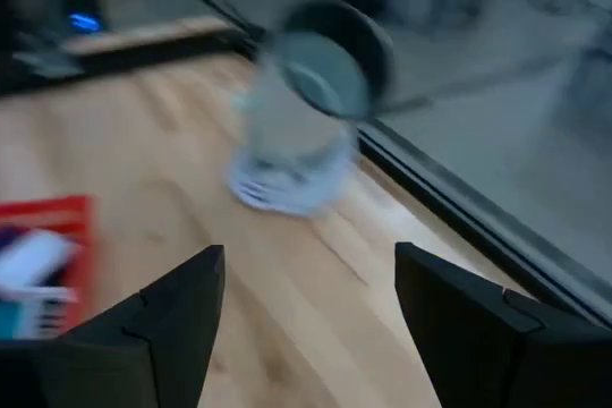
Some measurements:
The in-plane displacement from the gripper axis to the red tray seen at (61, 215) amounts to 21cm left and 7cm down.
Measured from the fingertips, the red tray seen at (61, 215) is 30cm away.
